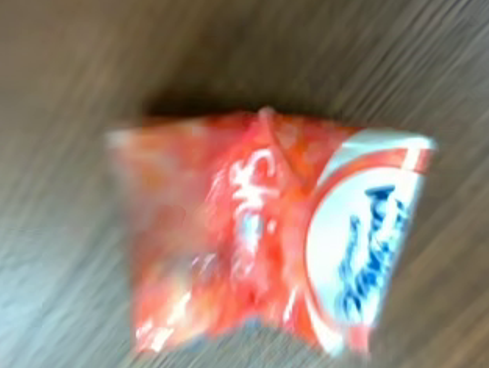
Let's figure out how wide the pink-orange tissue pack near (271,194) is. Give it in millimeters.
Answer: 60mm
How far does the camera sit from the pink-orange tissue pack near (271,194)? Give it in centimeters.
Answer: 11.6cm
